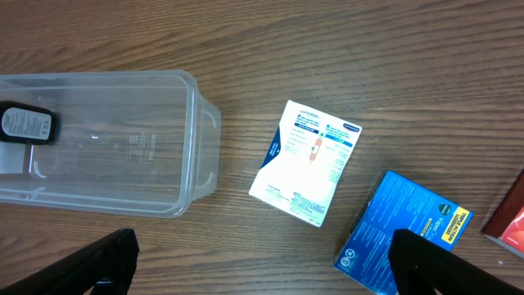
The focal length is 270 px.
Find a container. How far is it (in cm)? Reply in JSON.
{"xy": [128, 164], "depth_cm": 35.6}
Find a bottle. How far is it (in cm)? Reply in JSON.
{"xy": [29, 122], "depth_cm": 34.4}
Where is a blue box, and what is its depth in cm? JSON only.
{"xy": [404, 206], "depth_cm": 25.3}
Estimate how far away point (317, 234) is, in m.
0.296
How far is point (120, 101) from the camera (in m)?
0.358
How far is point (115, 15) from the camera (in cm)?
38.3
